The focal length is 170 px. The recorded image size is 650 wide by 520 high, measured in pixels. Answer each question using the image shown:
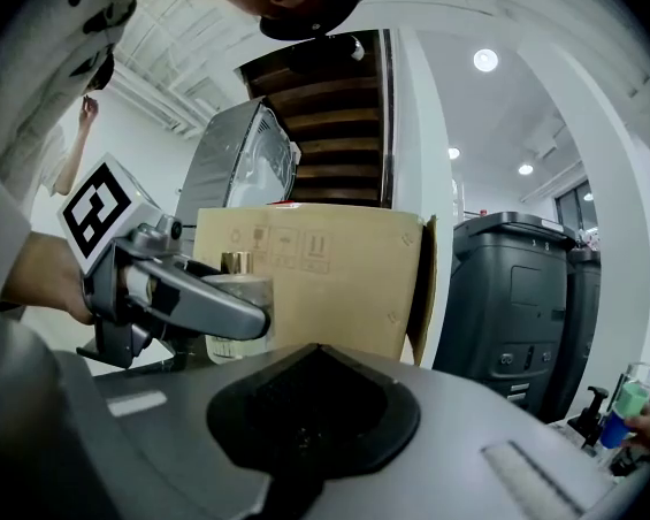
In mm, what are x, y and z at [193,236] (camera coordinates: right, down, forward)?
(-677, -123, 765)

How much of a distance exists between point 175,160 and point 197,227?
2574 millimetres

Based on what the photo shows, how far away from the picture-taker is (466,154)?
11.308ft

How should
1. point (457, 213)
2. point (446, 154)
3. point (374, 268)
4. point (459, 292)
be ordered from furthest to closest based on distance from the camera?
point (457, 213), point (459, 292), point (446, 154), point (374, 268)

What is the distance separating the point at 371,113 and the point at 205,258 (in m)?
1.675

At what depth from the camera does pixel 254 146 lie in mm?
806

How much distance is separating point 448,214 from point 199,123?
2.746m

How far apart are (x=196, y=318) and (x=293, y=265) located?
0.206 metres

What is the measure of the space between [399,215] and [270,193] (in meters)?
0.894

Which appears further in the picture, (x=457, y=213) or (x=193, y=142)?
(x=193, y=142)

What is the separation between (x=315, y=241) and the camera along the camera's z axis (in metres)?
0.284

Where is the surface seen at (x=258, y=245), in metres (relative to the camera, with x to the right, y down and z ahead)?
(-0.126, -0.027, 0.314)

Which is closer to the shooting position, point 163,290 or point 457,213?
point 163,290

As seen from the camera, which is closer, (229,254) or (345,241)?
(229,254)

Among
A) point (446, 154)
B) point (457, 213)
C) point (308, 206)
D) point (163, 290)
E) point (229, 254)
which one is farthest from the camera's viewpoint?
point (457, 213)

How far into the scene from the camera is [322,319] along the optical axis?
0.926 ft

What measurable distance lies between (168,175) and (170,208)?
1.521 ft

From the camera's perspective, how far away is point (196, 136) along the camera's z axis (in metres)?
1.835

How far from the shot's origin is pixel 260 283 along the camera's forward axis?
13.2 cm

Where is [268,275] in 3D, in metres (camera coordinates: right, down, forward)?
(-0.103, 0.028, 0.307)

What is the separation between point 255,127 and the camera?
2.552ft

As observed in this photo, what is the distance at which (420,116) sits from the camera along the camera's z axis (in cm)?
45.9

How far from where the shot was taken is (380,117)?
118.9cm
